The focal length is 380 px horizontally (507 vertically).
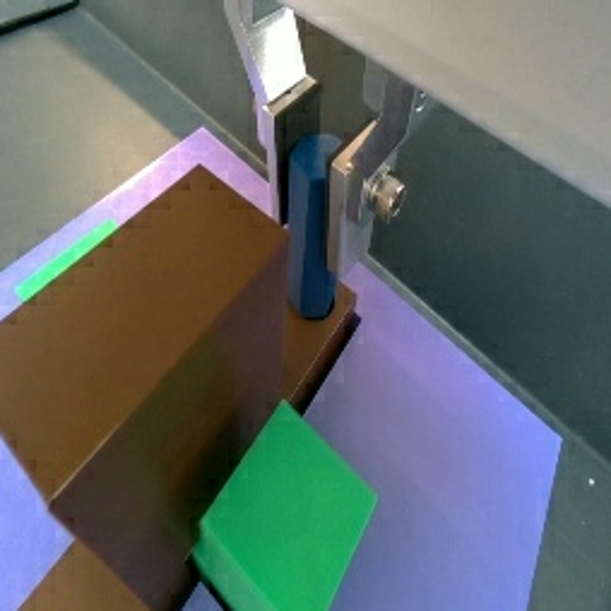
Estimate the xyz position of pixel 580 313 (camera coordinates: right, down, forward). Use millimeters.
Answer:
(162, 4, 221)

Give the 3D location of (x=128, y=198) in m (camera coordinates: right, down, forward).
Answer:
(-0.092, -0.042, 0.192)

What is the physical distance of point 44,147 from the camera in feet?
0.884

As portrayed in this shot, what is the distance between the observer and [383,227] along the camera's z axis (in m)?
0.268

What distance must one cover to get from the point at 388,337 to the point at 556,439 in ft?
0.274

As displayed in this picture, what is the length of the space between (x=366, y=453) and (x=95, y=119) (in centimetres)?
28.4

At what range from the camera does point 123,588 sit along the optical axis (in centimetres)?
10.9

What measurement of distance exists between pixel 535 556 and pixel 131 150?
30.9 centimetres

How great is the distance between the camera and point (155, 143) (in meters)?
0.292

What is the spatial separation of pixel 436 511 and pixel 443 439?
0.080 ft

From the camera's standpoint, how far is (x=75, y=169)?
26.6 centimetres

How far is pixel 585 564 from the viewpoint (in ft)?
0.677

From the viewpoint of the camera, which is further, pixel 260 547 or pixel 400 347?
pixel 400 347

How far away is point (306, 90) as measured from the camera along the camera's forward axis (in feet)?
0.438

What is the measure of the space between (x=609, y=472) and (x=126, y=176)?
355 millimetres

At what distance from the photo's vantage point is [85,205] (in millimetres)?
253

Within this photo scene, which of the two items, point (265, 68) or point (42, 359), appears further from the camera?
point (265, 68)

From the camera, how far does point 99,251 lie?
74 millimetres

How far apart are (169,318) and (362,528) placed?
0.057 metres

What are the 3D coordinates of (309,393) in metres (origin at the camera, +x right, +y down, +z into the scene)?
(0.002, 0.029, 0.165)

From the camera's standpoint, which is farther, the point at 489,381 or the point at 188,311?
the point at 489,381

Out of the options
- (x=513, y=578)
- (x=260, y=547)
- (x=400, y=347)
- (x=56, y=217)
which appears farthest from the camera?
(x=56, y=217)

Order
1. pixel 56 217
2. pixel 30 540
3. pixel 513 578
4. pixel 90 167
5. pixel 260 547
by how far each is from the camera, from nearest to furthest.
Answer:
pixel 260 547, pixel 30 540, pixel 513 578, pixel 56 217, pixel 90 167
